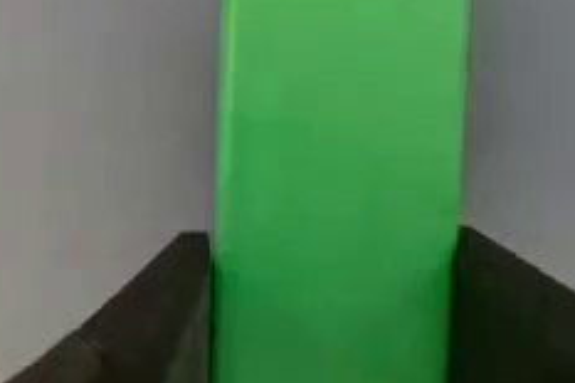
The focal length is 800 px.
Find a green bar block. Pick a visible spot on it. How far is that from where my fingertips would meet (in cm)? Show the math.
Where the fingertips would meet: at (320, 263), depth ≈ 10.9 cm
Green bar block: at (346, 21), depth ≈ 10.0 cm
Forward = object depth − fingertip depth = 10.0 − 10.9 = -0.9 cm
Right of the fingertips ≈ 0.2 cm
Down from the fingertips ≈ -3.2 cm
Distance = √(forward² + right² + down²) = √((-0.9)² + 0.2² + (-3.2)²) = 3.3 cm
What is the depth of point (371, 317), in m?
0.10
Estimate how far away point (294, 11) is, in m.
0.10
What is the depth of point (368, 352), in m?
0.10
